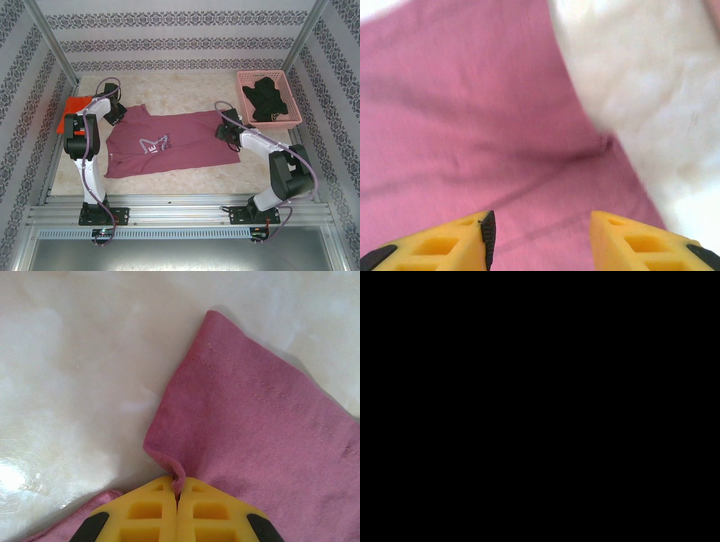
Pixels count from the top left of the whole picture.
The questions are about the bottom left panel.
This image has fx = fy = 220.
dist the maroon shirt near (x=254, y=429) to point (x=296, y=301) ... 6.2 cm
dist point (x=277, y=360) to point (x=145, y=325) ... 6.2 cm
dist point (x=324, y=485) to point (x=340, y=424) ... 3.5 cm
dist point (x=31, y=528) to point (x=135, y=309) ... 10.6 cm
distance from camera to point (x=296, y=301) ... 10.1 cm
